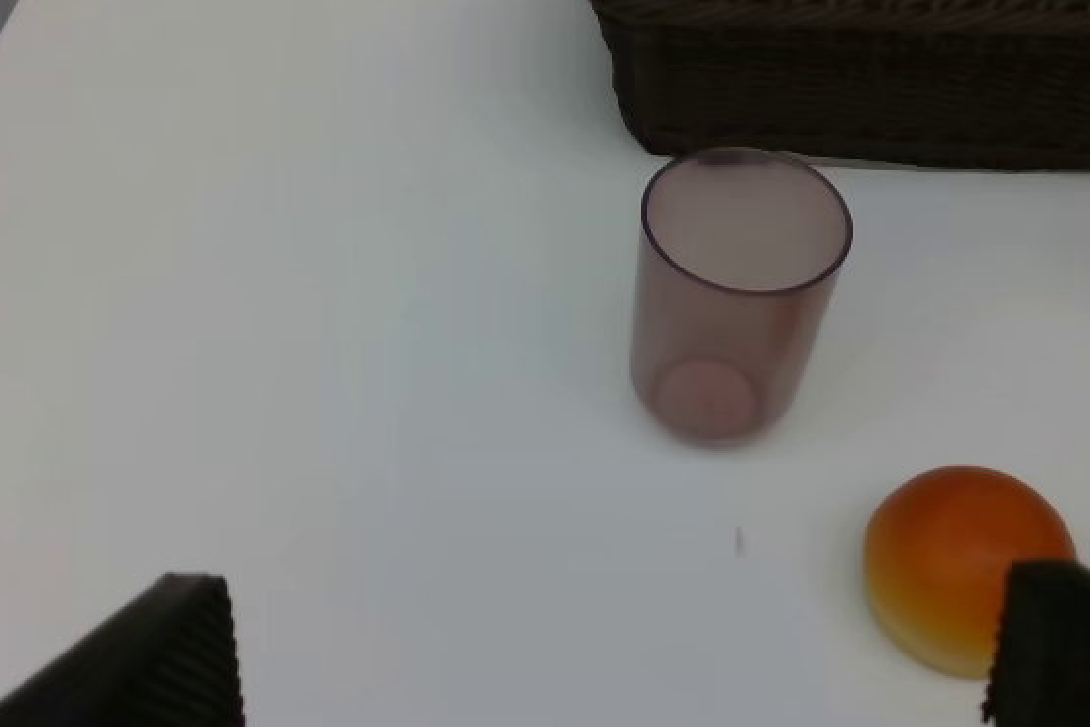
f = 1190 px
Determine the physical width of the cup. Give it in inches. Tell me briefly.

I'd put it at 2.6 in.

Measure the straight-line distance from the cup @ x=740, y=294 to the fruit @ x=965, y=565. Give it in inches. Tell me briefly.

They're about 4.4 in apart.

Longest visible extent of the cup, in inches? Tell me briefly.

around 4.3 in

I'm trying to tell which is farther from the camera, the fruit or the dark basket. Tell me briefly.

The dark basket is further away.

